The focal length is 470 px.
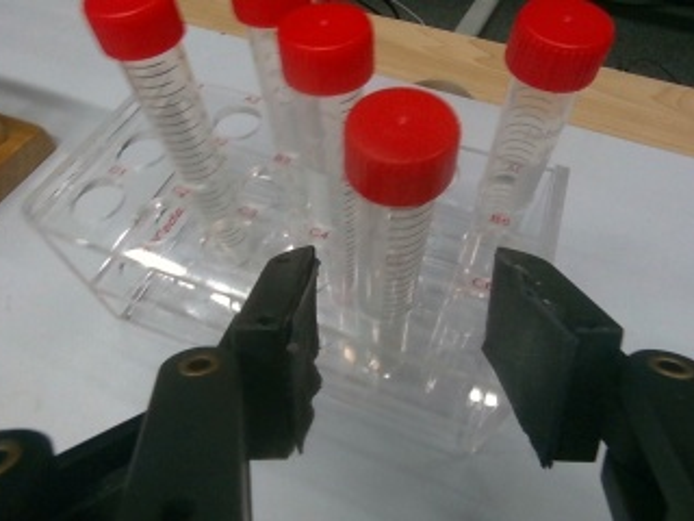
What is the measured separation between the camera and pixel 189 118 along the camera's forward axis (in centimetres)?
13.2

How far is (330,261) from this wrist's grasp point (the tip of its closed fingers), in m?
0.032

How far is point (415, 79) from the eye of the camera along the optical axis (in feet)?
1.061

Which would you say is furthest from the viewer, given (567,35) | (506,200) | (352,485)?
(352,485)

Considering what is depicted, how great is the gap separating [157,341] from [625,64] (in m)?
1.499

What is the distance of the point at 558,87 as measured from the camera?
0.333 feet

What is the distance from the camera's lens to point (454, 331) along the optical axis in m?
0.117

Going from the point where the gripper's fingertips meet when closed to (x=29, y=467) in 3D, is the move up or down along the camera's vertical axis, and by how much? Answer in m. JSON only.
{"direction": "down", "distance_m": 0.017}

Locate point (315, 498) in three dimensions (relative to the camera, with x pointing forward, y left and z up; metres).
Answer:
(0.164, 0.011, -0.083)

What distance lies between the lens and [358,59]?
0.098 metres

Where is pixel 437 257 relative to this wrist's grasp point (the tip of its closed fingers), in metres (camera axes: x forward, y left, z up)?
(0.023, -0.015, 0.007)

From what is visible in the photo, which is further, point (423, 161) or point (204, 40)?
point (204, 40)

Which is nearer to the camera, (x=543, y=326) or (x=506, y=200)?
(x=543, y=326)

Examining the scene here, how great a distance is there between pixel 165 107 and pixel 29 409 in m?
0.137

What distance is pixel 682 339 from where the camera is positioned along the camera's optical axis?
194 mm

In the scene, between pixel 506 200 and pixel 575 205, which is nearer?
pixel 506 200

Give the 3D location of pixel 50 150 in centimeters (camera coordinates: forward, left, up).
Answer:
(26.2, 16.3, 6.1)

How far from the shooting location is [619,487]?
6.8 cm

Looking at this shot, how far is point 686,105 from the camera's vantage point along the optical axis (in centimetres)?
30.3

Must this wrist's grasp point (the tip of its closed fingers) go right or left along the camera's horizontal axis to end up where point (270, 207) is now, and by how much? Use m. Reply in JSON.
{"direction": "left", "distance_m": 0.035}

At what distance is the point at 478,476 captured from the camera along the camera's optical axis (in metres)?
0.166

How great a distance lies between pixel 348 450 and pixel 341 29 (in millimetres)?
140

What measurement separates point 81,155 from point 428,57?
0.844 feet

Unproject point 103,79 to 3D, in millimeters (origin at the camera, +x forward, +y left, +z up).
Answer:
(300, 155, 115)

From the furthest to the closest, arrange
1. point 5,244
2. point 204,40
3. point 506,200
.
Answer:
point 204,40
point 5,244
point 506,200

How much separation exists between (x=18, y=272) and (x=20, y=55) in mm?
183

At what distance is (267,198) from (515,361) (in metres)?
0.091
